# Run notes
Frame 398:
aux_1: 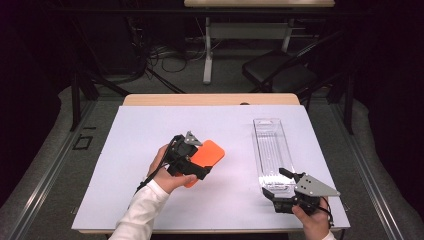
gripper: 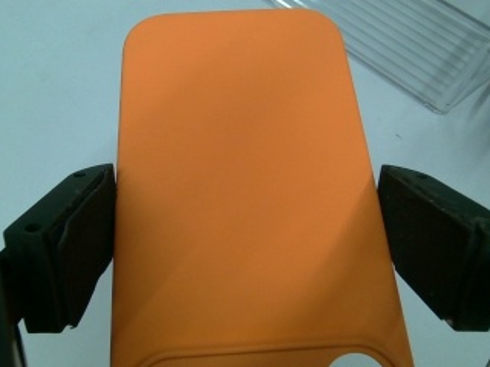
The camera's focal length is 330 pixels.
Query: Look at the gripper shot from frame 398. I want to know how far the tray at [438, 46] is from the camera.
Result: Close to 284 millimeters.
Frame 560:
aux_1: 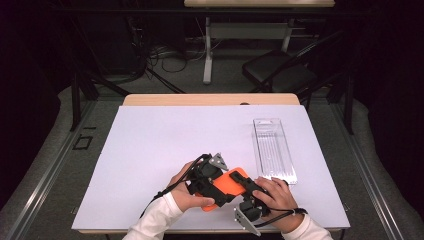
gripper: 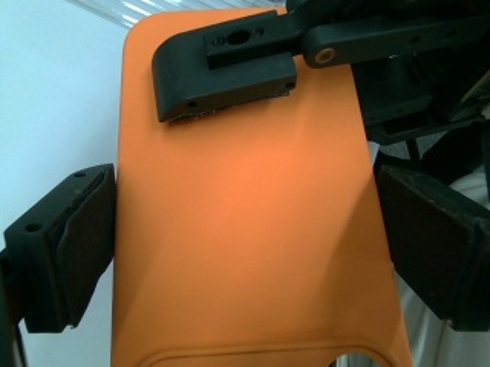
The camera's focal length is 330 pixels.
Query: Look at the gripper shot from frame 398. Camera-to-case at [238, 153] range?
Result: Roughly 90 millimeters.
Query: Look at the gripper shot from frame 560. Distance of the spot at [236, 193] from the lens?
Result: Estimated at 87 millimeters.
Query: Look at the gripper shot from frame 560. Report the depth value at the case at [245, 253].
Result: The depth is 84 millimeters.
